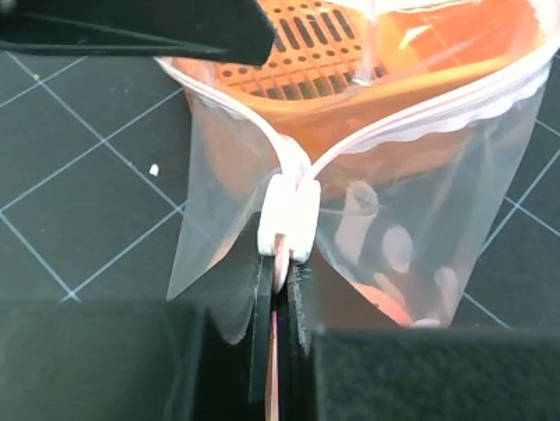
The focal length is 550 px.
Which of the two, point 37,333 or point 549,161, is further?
point 549,161

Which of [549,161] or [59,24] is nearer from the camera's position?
[59,24]

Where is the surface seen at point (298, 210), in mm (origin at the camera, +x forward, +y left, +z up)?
(114, -4, 0)

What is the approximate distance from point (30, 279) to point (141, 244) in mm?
89

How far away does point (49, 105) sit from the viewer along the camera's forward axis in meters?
0.524

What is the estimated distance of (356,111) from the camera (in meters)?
0.335

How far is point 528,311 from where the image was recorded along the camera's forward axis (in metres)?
0.444

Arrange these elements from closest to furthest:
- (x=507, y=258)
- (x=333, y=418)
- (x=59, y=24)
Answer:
(x=333, y=418) → (x=59, y=24) → (x=507, y=258)

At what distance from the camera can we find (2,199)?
1.539ft

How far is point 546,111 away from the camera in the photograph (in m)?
0.557

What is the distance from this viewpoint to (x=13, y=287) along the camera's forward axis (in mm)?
430

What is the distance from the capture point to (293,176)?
0.118 m

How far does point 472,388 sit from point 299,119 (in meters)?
0.302

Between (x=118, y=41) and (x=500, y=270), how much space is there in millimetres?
403

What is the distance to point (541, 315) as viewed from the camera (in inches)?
17.42

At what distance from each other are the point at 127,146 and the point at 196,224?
108 millimetres

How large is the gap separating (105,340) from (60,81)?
56.6 centimetres

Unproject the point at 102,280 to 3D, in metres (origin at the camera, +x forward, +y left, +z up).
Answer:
(0.438, 0.140, -0.054)

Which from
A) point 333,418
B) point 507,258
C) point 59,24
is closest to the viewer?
point 333,418

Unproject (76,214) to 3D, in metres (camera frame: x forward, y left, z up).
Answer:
(0.466, 0.173, -0.003)

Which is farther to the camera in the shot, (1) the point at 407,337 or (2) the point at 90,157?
(2) the point at 90,157

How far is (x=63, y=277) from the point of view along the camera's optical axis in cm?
43.7

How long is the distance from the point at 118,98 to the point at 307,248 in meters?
0.470
